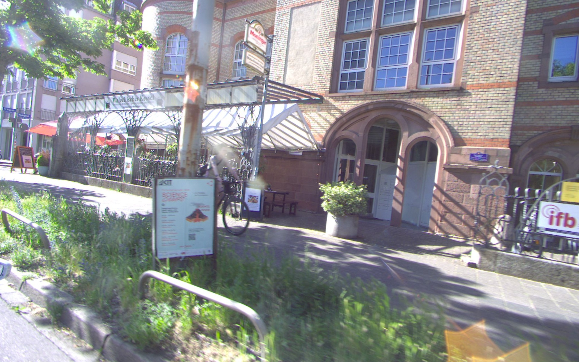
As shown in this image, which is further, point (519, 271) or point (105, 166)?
point (105, 166)

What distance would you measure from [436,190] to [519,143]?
133 inches

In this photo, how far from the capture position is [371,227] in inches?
366

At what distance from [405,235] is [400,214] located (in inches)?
66.2

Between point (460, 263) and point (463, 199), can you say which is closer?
point (460, 263)

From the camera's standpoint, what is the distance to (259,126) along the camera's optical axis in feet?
27.9

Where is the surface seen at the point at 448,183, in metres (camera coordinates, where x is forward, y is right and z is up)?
(9.07, 4.81, 0.15)

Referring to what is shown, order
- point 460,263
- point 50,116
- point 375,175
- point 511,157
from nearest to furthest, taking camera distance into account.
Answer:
point 460,263, point 511,157, point 375,175, point 50,116

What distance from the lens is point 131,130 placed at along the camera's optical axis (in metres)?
11.2

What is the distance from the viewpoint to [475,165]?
876cm

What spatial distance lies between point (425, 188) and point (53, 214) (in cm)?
1083

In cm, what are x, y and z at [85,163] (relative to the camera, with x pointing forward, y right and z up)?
(1307, -902, 107)

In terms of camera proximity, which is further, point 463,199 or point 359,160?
point 359,160

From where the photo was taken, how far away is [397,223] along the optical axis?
32.9ft

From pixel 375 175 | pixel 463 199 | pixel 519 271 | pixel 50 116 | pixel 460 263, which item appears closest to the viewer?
pixel 519 271

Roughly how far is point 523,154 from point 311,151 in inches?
280

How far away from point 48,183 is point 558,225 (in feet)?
51.0

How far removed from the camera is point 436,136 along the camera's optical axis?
947 centimetres

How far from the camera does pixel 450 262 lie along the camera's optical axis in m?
5.57

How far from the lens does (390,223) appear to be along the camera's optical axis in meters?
10.1

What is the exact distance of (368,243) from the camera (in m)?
6.52

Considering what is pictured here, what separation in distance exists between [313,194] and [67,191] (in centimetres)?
852

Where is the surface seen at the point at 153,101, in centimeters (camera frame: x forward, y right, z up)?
(1046, -481, 297)
